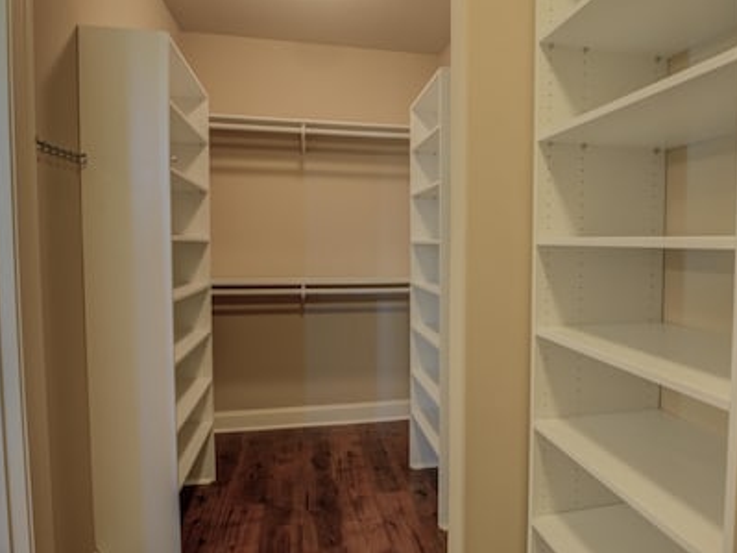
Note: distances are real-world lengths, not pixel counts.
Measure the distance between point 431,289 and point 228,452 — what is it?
1693 millimetres

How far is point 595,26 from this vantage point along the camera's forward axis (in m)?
1.14

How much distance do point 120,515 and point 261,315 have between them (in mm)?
1583

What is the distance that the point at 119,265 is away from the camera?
1957mm

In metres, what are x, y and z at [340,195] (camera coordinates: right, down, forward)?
(-0.17, -0.57, 3.48)

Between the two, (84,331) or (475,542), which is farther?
(84,331)

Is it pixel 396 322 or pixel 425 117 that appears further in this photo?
pixel 396 322

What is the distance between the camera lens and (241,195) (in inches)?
134

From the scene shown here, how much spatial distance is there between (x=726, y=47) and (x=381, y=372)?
114 inches

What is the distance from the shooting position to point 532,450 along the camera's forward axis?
130 centimetres

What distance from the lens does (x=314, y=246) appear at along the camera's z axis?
350 cm

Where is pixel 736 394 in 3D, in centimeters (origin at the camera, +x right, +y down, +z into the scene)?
(55, 18, 68)

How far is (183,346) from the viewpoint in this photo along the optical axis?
2386 mm

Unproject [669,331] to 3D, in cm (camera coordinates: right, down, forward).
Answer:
(78, 14, 120)

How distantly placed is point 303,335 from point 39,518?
79.4 inches

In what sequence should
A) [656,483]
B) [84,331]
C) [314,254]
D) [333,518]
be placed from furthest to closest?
[314,254], [333,518], [84,331], [656,483]

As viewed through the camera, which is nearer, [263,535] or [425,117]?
[263,535]

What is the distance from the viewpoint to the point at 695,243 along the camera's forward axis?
2.48 feet

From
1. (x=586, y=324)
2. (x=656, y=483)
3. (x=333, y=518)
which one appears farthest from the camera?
(x=333, y=518)

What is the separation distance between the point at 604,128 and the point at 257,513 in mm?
2283

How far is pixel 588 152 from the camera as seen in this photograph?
4.20 feet

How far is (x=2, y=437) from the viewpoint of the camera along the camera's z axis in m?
1.51

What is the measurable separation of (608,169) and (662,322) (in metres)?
0.46
